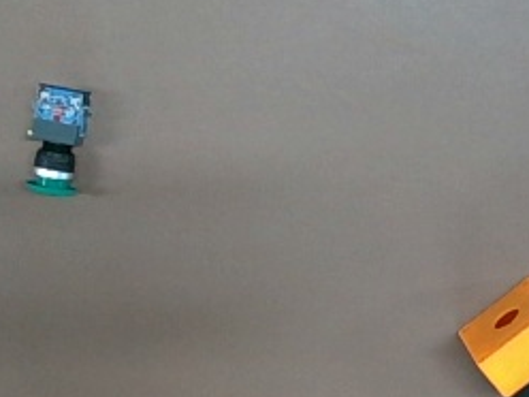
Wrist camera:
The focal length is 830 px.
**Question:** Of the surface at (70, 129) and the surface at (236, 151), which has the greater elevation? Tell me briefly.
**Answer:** It's the surface at (70, 129).

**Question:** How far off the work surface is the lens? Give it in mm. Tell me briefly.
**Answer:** The camera is at 613 mm.

